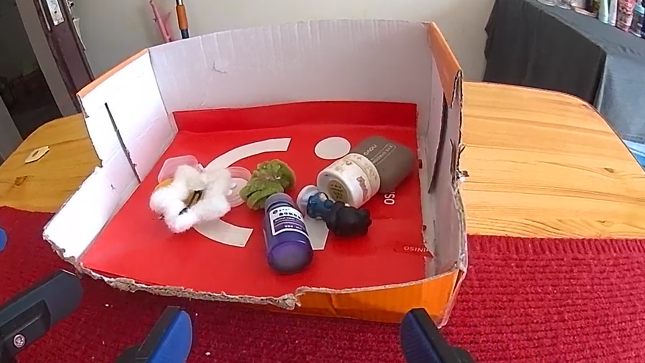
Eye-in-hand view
From the image, the width of the white jar is estimated at 1.5 inches.
The camera is separated from the white fluffy toy seen at (194, 197) by 10.4 inches.
The true width of the white fluffy toy seen at (194, 197) is 2.6 inches.
As the crow flies, the white fluffy toy seen at (194, 197) to the white jar seen at (350, 182) is 4.8 inches.
Edge to edge, the purple bottle seen at (288, 245) spans 1.0 inches.
